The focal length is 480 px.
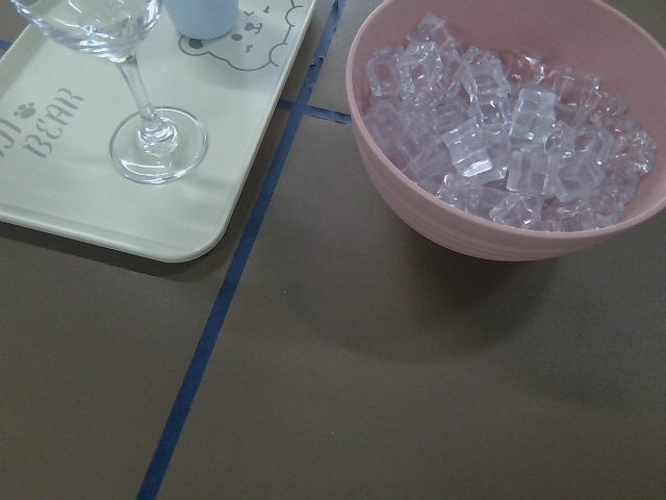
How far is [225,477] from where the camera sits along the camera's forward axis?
10.39 inches

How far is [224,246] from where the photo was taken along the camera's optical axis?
327 mm

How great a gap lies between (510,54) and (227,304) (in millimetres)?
265

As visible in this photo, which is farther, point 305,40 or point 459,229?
point 305,40

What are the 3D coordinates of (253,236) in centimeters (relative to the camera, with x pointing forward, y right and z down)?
(33.1, -5.5, -1.1)

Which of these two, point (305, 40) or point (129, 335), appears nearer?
point (129, 335)

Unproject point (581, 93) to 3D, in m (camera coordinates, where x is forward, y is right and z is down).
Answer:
(0.328, 0.168, -0.108)

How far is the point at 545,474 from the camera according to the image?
271 millimetres

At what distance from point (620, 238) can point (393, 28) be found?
0.703 ft

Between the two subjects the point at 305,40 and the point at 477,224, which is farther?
the point at 305,40

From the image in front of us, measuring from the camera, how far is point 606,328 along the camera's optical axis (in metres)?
0.311

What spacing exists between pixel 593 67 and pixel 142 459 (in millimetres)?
376

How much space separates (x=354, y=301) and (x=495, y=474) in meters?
0.128

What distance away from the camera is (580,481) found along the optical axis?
270 millimetres

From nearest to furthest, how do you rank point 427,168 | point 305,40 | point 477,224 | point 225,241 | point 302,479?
point 477,224 < point 302,479 < point 427,168 < point 225,241 < point 305,40

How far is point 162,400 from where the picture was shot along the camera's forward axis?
0.921 feet

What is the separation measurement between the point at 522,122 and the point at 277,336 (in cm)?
19.9

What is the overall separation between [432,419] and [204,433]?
5.15 inches

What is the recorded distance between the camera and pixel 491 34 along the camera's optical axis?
1.123ft

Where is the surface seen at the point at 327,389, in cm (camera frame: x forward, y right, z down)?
(28.8, -0.4, 8.1)

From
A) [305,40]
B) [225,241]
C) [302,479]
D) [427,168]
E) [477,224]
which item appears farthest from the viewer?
[305,40]

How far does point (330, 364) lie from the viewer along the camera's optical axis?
294mm

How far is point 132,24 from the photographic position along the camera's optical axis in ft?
0.838
